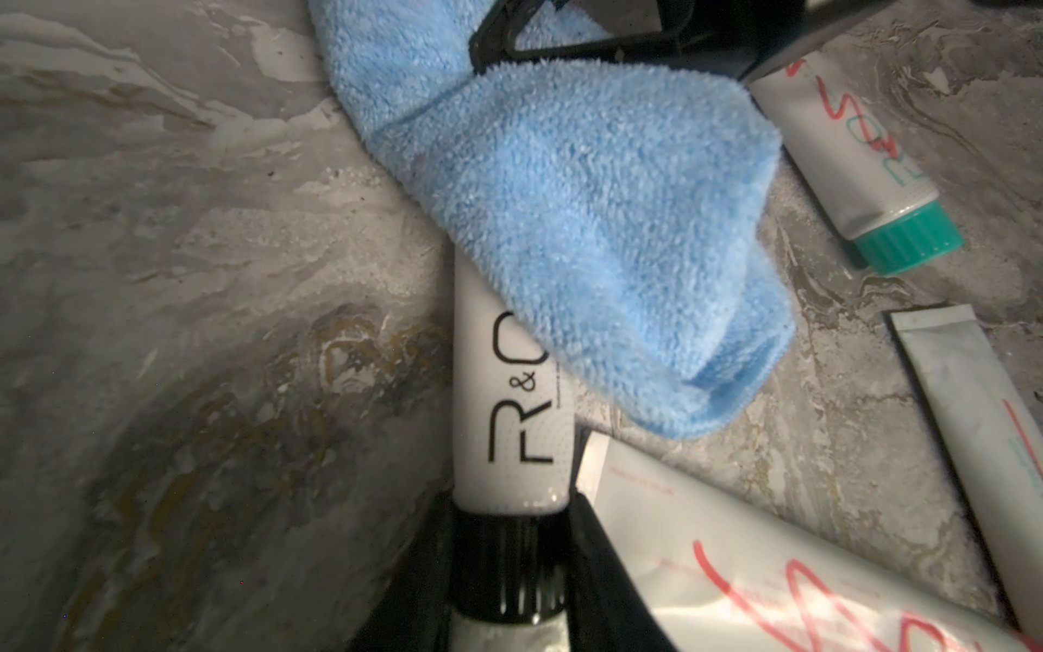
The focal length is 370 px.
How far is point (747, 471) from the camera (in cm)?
13.2
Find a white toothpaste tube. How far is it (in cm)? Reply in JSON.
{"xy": [510, 407], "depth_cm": 8.7}
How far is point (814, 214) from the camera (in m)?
0.17
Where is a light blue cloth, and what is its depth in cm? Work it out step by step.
Location: (599, 225)
Edges: (468, 255), (675, 70)
Size in pixels = sqrt((675 - 468)^2 + (255 - 70)^2) = 278 px
True size: about 6.8 cm
Distance = focal length * true size / size in pixels = 370 * 6.8 / 278 = 9.1 cm
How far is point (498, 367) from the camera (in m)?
0.09
